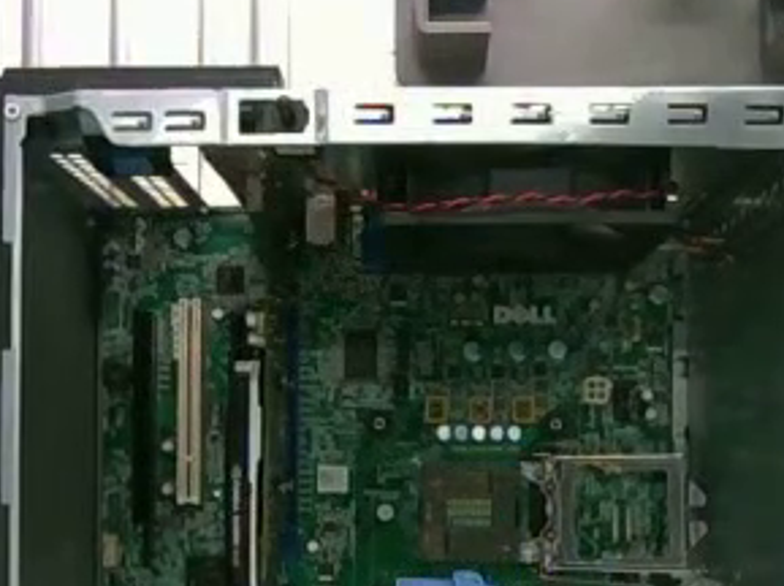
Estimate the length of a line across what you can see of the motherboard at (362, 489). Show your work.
Physical span ≈ 24.5 cm
Edge pixels: (101, 486), (687, 494)
Apparent span = √((687 - 101)² + (494 - 486)²) = 586 px
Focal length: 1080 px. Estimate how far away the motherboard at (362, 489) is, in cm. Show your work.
Distance = focal length × physical span / apparent span = 1080 × 24.5 / 586 = 45.2 cm
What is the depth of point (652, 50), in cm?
47.1
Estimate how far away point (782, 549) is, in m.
0.342
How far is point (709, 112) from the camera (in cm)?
30.3
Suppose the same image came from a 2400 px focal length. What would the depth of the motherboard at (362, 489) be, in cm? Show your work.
Distance = focal length × physical span / apparent span = 2400 × 24.5 / 586 = 100.3 cm
